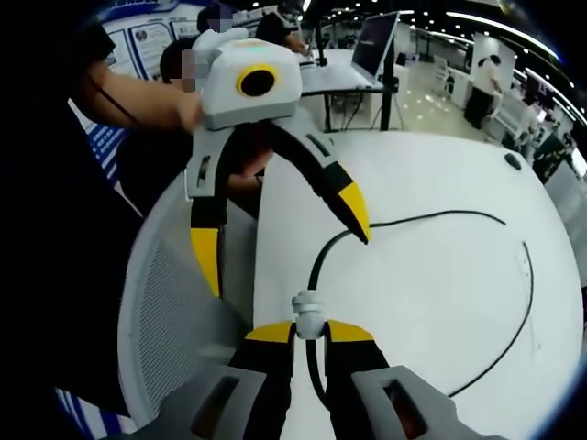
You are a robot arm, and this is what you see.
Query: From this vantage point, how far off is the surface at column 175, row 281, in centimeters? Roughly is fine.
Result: 23
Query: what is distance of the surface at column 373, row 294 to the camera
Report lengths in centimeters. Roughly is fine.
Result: 27
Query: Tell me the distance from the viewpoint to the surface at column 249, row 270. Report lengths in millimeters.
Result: 336
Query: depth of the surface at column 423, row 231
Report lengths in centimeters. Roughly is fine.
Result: 31
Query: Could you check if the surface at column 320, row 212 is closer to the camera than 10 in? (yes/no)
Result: No.
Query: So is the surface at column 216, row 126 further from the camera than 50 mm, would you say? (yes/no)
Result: Yes.
